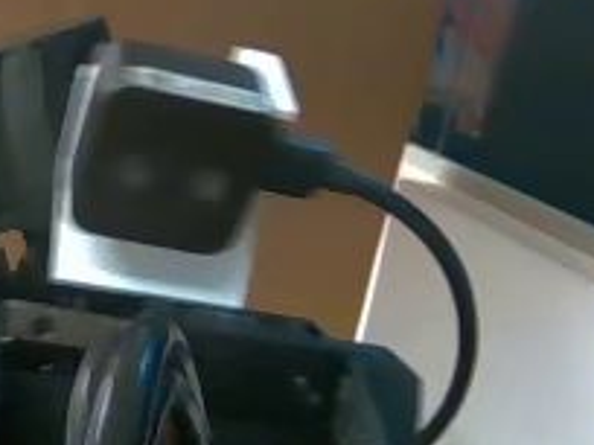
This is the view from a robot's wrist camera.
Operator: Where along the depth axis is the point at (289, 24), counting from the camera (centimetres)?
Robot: Approximately 98.3 centimetres.
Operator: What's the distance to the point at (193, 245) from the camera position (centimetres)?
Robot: Approximately 23.8 centimetres.
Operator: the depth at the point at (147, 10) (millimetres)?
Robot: Approximately 911 millimetres.
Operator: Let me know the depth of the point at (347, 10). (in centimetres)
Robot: Approximately 100.6 centimetres.
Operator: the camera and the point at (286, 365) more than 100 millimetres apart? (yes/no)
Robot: Yes.
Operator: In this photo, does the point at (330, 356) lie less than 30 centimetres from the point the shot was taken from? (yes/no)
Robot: Yes.
